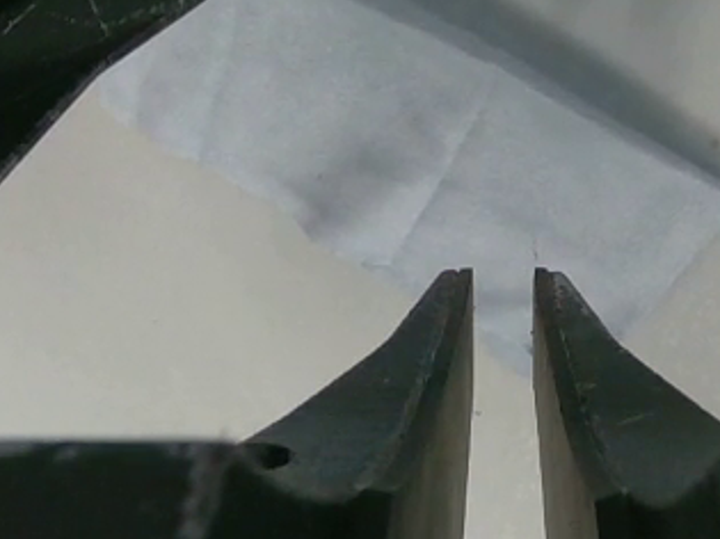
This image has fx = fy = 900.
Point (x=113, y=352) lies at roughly 27.1cm from the camera.
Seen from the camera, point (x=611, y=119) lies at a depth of 17.1cm.
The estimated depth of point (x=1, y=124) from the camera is 15.5cm.
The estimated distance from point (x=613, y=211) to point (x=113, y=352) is 15.5cm.
